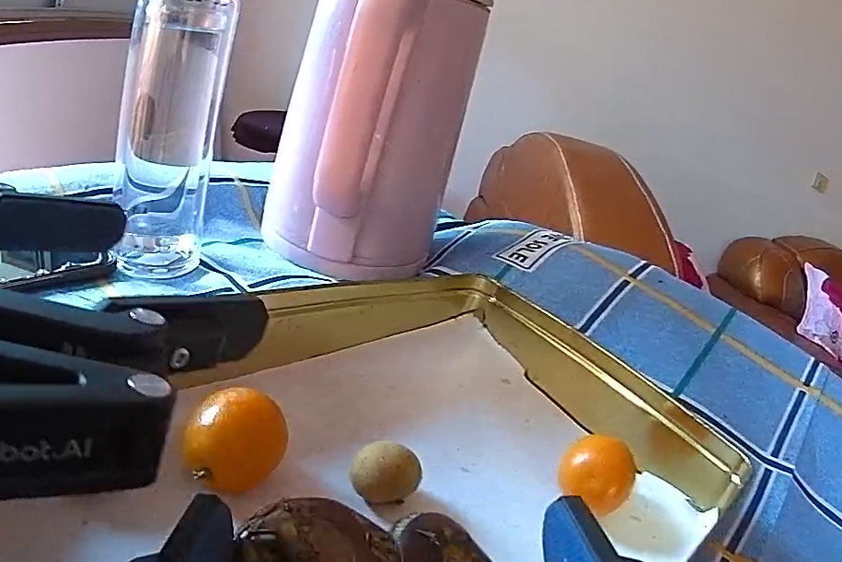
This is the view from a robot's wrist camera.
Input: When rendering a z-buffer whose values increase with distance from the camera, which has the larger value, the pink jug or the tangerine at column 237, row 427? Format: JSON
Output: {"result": "the pink jug"}
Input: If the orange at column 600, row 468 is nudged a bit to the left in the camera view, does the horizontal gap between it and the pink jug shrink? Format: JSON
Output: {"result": "yes"}
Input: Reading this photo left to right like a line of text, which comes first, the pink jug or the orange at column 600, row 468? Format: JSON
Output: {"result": "the pink jug"}
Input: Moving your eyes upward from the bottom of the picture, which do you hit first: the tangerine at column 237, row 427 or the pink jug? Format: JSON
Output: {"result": "the tangerine"}
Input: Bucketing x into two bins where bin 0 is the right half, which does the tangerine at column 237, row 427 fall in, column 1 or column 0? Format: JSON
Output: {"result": "column 1"}
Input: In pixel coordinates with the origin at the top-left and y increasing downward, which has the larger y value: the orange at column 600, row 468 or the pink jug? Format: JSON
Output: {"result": "the orange"}
